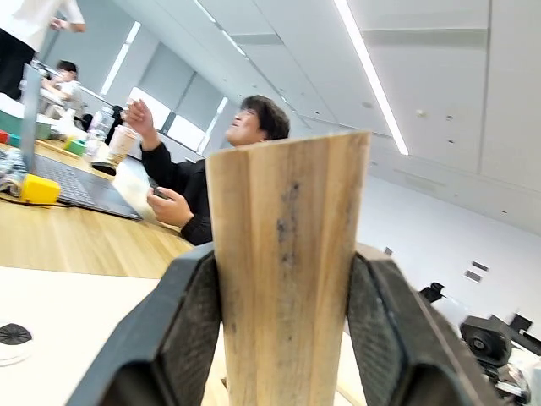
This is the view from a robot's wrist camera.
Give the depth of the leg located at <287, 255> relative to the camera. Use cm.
7.4 cm.

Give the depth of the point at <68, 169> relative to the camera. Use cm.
73.8 cm.

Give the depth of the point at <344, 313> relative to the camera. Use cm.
8.5 cm.

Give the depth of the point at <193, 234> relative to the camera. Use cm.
72.0 cm.

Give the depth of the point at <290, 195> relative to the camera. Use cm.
7.0 cm.

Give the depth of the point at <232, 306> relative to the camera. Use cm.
8.2 cm.

